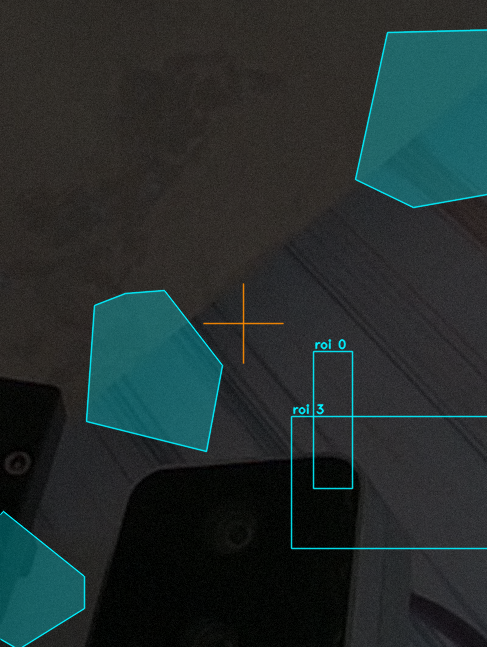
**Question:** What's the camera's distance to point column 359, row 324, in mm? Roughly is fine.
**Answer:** ~737 mm

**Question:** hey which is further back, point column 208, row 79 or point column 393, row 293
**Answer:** point column 393, row 293

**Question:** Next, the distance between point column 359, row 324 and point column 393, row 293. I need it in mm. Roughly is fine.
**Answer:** ~35 mm

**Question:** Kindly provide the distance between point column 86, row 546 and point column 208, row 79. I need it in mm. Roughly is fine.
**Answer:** ~395 mm

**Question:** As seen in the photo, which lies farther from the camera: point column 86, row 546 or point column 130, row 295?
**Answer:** point column 130, row 295

